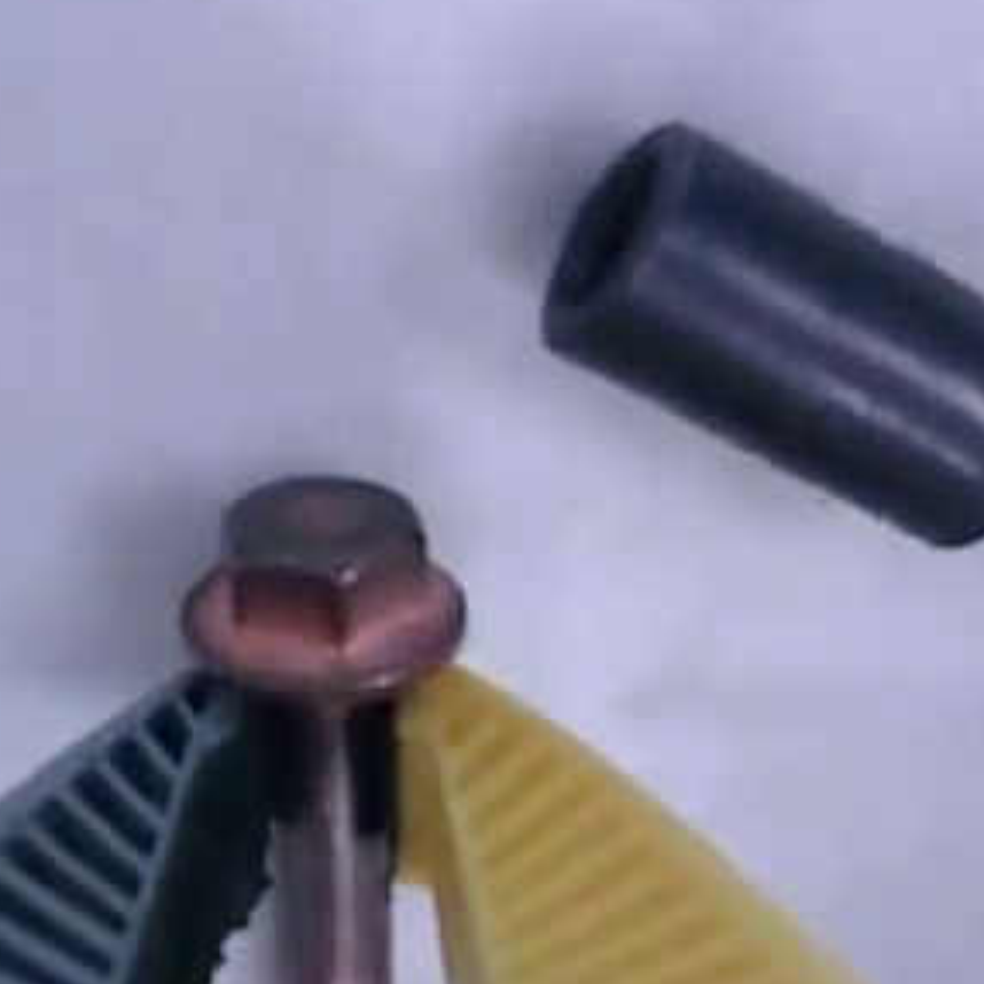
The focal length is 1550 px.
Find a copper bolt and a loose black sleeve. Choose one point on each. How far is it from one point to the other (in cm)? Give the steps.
Copper bolt: pixel (325, 593), depth ≈ 11.1 cm
Loose black sleeve: pixel (806, 338), depth ≈ 11.1 cm
Offset in the image plane ≈ 3.9 cm
Depth offset = 11.1 − 11.1 = 0.0 cm
Distance = √(offset in the image plane² + depth offset²) = √(3.9² + 0.0²) = 3.9 cm
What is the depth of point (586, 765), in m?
0.113
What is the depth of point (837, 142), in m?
0.122
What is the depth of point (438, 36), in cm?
11.7
